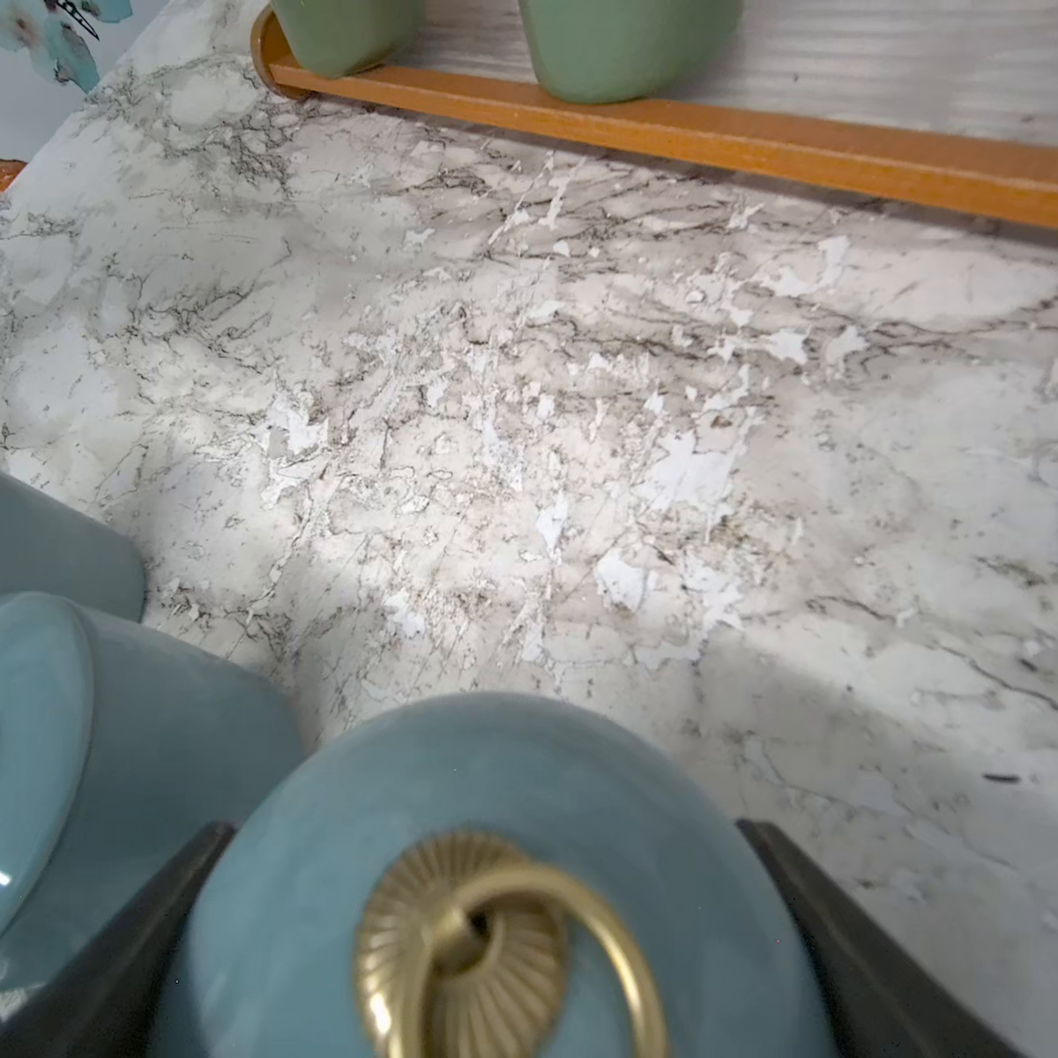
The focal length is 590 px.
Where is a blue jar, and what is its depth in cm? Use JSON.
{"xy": [401, 879], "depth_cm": 6.1}
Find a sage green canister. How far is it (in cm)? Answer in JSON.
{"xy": [607, 49], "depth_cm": 19.8}
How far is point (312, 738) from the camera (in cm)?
18.3
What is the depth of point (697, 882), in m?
0.07
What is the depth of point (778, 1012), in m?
0.06
